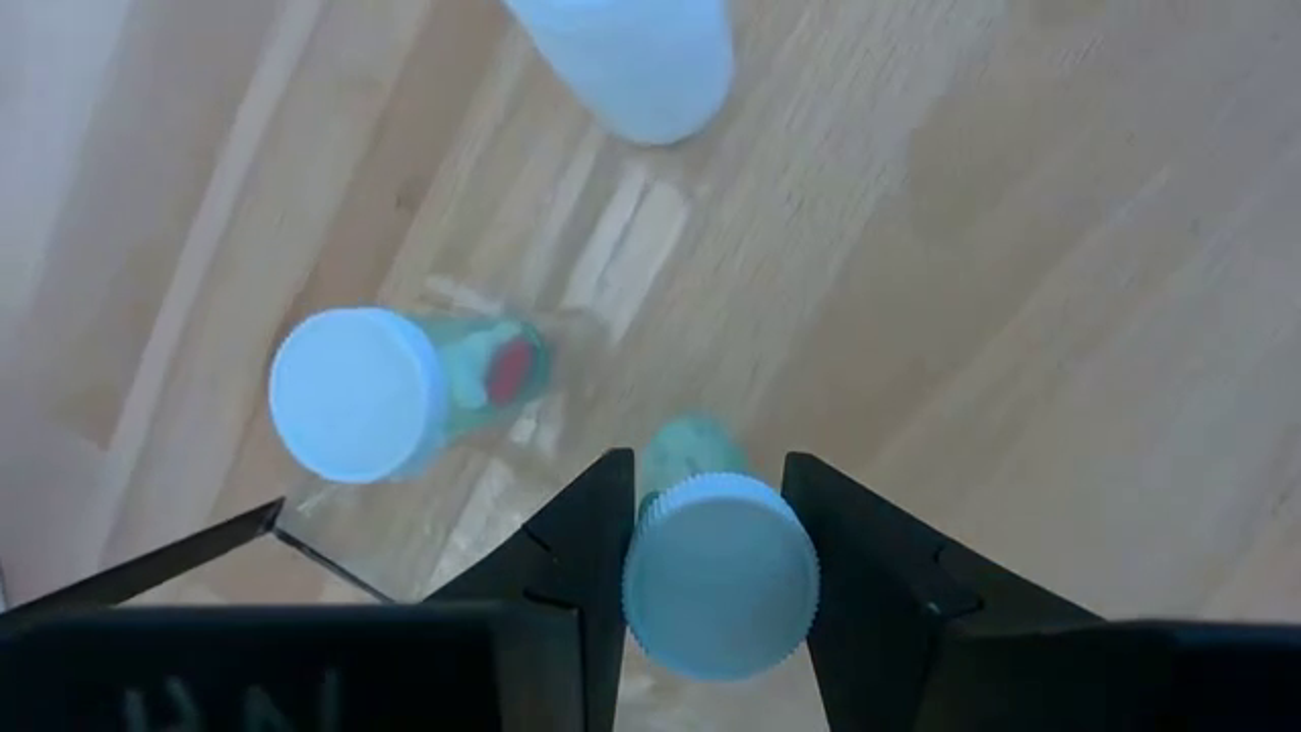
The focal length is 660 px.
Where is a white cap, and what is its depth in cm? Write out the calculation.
Position in the image: (720, 568)
Edges: (720, 474), (720, 680)
Size in pixels = 680 - 474 = 206 px
Real size: about 2.6 cm
Distance = focal length * real size / size in pixels = 660 * 2.6 / 206 = 8.3 cm
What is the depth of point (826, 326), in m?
0.148
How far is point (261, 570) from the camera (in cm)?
22.6
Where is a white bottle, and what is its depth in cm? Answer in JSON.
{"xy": [639, 51], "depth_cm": 9.9}
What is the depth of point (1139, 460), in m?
0.141
